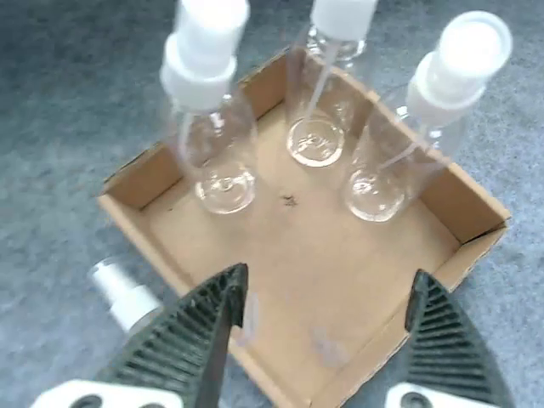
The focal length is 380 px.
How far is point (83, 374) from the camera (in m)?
0.207
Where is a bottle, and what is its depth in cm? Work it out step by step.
Pixel: (414, 129)
Edges: (389, 93), (462, 137)
Apparent span = sqrt((462 - 389)**2 + (137 - 93)**2) = 85 px
True span ~ 3.4 cm
Distance from the camera = focal length * true span / apparent span = 380 * 3.4 / 85 = 15.2 cm
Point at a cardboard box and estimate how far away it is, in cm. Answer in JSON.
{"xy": [331, 274], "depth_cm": 22.8}
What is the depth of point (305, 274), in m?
0.227
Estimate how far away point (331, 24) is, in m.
0.148
